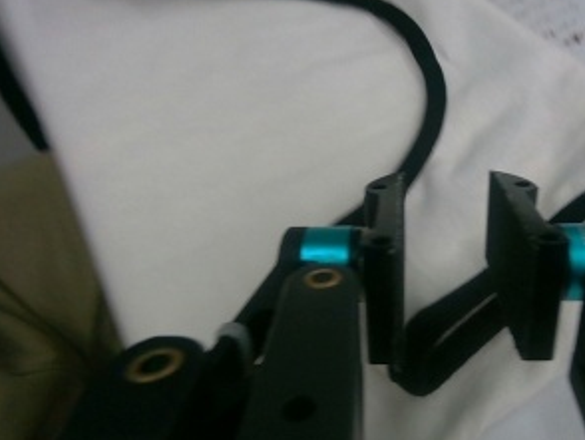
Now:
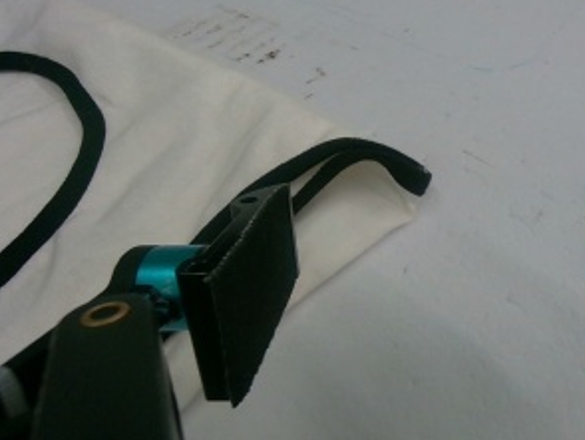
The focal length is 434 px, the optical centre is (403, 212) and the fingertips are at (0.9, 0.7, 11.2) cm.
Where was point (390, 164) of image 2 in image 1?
out of view
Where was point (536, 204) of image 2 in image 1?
out of view
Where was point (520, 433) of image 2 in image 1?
out of view
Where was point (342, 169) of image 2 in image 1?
out of view
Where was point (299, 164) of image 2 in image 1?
out of view
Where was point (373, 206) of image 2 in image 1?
out of view
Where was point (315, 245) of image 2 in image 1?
out of view
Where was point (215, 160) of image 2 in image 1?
[551, 138]
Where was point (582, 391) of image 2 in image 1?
out of view
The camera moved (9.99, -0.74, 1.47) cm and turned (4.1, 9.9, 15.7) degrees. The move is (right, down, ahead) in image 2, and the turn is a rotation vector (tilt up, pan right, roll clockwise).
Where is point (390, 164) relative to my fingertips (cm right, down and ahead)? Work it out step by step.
Same point in image 1: out of view, so can't triangulate
Estimated depth: about 16.7 cm
Right of the camera = (x - centre x) * depth / focal length = (390 - 403) * 16.7 / 434 = -0.5 cm
Down from the camera = (y - centre y) * depth / focal length = (164 - 212) * 16.7 / 434 = -1.8 cm
Offset = (right, down, depth) - fingertips = (-0.5, -1.8, 16.7) - (0.9, 0.7, 11.2) = (-1.4, -2.5, 5.5) cm
Between the fingers? no
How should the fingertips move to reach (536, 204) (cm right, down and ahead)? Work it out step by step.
Same point in image 1: out of view, so can't triangulate
Estimated depth: about 18.1 cm
Right of the camera = (x - centre x) * depth / focal length = (536 - 403) * 18.1 / 434 = 5.5 cm
Down from the camera = (y - centre y) * depth / focal length = (204 - 212) * 18.1 / 434 = -0.3 cm
Offset = (right, down, depth) - fingertips = (5.5, -0.3, 18.1) - (0.9, 0.7, 11.2) = (4.6, -1.0, 6.9) cm
Between the fingers? no
